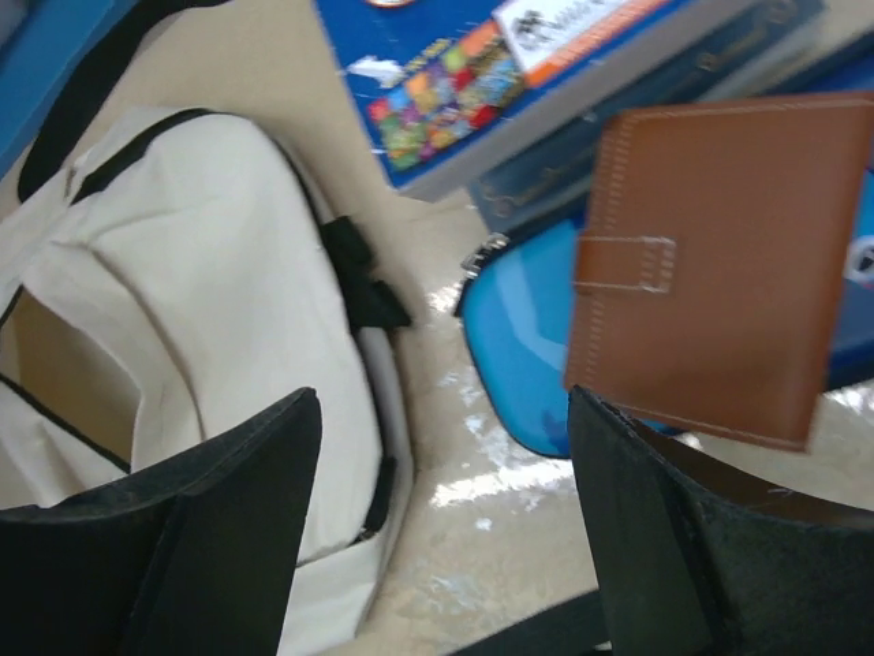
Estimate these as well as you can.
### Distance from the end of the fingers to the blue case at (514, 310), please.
3.3 in, roughly.

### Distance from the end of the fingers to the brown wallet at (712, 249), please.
3.9 in, roughly.

